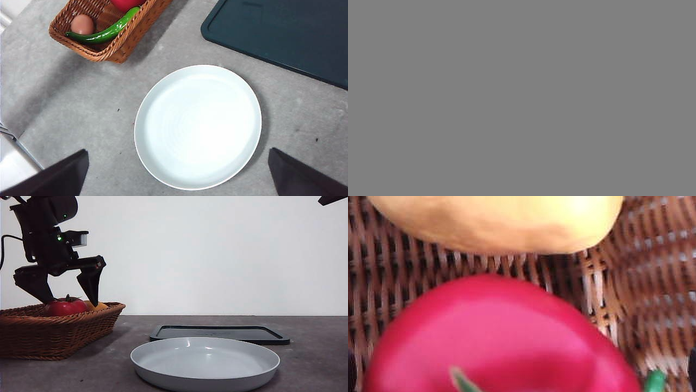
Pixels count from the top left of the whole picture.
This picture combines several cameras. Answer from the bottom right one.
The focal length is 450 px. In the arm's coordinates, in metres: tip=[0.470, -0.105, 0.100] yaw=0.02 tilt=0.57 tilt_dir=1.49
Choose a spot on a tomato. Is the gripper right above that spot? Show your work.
Tomato: pixel (502, 386)
Spot straight below the gripper: (528, 360)
Gap right in the picture ≈ -0.007 m
Gap up in the picture ≈ -0.006 m
Picture right, in the arm's axes = (cos(yaw), sin(yaw)) = (cos(0.02), sin(0.02)) = (1.000, 0.020)
Picture up, in the arm's axes = (-sin(yaw), cos(yaw)) = (-0.020, 1.000)
Move = gap right · picture right + gap up · picture up = -0.007 · (1.000, 0.020) + (-0.006) · (-0.020, 1.000) = (-0.007, -0.006) m
Goal = tip + move = (0.470, -0.105) + (-0.007, -0.006) = (0.463, -0.111) m
Distance to move = √((-0.007)² + (-0.006)²) = 0.009 m
Lined up (within 0.02 m)? 0.009 < 0.02, so yes
